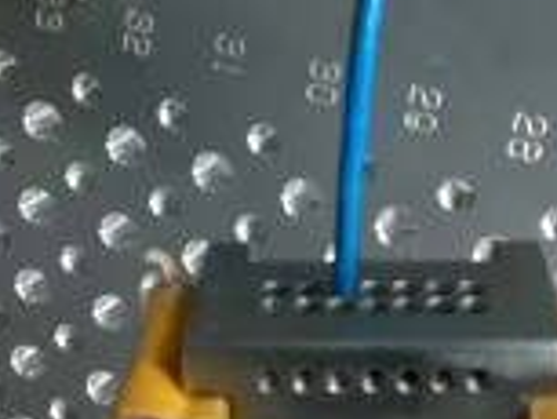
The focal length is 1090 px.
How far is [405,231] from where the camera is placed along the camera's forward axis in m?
0.211

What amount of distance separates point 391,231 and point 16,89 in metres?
0.086

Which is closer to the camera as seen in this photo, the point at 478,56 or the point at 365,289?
the point at 365,289

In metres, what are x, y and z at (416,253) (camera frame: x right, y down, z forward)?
(0.027, 0.009, 0.211)

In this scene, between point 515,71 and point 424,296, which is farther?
point 515,71

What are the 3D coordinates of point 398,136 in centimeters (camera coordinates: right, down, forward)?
(2.3, -1.4, 20.4)

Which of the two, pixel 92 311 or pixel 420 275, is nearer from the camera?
pixel 420 275

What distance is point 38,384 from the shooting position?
262 millimetres

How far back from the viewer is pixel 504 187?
0.654 ft

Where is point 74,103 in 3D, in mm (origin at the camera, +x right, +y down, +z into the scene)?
(-42, -22, 230)

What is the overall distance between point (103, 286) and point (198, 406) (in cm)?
13.2

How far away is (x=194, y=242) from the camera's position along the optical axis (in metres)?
0.231

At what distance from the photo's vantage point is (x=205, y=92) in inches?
8.56

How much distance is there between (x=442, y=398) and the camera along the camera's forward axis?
0.114m

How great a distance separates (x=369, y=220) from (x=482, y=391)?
0.100 m

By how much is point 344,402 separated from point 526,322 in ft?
0.069

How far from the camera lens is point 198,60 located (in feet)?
0.707

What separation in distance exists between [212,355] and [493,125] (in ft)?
0.321

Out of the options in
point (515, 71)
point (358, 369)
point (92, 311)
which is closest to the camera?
point (358, 369)

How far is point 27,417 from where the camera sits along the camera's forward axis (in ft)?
0.879

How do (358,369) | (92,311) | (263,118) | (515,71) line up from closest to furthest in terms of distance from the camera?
(358,369) → (515,71) → (263,118) → (92,311)

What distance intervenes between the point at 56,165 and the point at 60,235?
0.016 m

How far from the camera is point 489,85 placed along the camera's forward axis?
0.636 ft
